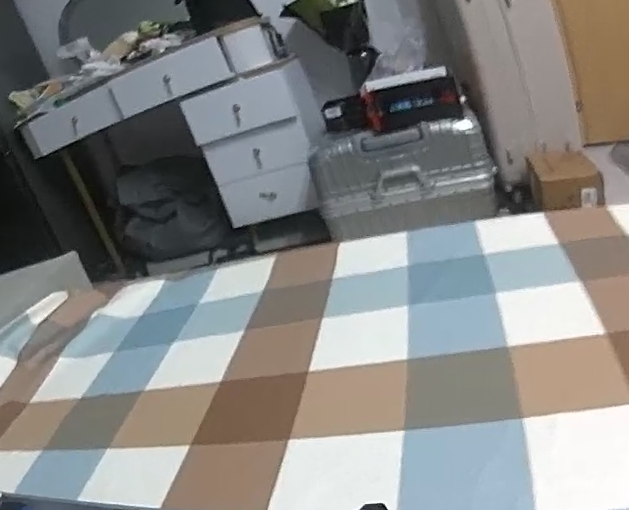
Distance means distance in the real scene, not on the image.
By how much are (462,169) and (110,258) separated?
1420 millimetres

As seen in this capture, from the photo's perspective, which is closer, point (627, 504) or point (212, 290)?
point (627, 504)

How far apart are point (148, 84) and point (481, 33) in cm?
100.3

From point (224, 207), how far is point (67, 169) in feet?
2.102

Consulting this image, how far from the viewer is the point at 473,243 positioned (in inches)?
17.30

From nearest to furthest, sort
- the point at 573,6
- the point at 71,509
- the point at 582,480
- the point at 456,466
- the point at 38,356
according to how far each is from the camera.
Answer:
the point at 71,509 < the point at 582,480 < the point at 456,466 < the point at 38,356 < the point at 573,6

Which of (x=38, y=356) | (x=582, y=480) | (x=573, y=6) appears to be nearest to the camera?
(x=582, y=480)

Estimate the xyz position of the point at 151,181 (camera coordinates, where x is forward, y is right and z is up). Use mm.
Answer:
(1962, -601, 291)

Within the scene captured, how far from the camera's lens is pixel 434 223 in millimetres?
1384

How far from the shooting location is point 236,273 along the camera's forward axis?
52.0 centimetres

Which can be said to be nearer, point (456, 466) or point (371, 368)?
point (456, 466)

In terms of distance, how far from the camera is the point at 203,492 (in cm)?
26.0

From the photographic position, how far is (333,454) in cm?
26.4

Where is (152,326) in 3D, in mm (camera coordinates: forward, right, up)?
(466, -146, -64)

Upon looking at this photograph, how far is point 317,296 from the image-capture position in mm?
429

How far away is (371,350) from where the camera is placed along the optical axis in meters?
0.341

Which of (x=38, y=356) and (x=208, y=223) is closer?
(x=38, y=356)

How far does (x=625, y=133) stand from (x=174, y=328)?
2065 mm

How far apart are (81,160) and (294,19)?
970 millimetres

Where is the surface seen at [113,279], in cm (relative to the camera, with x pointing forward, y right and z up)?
(205.4, -80.4, -8.6)

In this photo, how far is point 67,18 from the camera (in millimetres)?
1893

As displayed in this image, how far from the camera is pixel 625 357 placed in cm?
26.7

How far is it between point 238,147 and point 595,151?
4.388 feet
